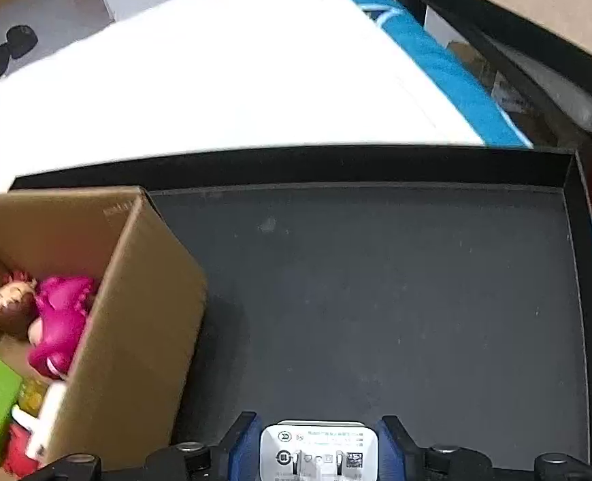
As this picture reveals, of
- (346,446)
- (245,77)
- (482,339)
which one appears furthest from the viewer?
(245,77)

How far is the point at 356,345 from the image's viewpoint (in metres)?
0.239

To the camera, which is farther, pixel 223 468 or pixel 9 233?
pixel 9 233

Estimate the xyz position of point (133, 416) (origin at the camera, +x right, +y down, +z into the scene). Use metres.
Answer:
(-0.064, 0.067, 0.182)

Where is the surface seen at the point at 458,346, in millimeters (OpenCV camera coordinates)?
(77, 49, 229)

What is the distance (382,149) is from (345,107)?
8.6cm

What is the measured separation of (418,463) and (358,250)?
0.185 metres

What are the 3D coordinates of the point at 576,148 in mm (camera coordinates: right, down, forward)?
(215, -77, 347)

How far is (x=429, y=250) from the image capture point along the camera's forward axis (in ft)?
0.859

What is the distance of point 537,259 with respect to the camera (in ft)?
0.807

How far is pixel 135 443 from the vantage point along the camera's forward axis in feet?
0.592

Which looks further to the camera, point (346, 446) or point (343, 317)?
point (343, 317)

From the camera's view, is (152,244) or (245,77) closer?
(152,244)

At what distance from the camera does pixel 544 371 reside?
212 mm

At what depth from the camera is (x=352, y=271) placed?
264 mm

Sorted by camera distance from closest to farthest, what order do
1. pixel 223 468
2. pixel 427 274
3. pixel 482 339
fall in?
pixel 223 468
pixel 482 339
pixel 427 274

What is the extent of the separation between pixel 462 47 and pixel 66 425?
82.0cm

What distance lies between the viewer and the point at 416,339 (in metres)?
0.235

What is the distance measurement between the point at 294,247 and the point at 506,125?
0.167 metres

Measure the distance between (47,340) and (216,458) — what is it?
0.173 metres

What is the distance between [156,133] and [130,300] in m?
0.218

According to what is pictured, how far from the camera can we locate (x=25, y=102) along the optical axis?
465 mm

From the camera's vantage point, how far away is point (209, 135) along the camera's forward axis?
0.359 metres
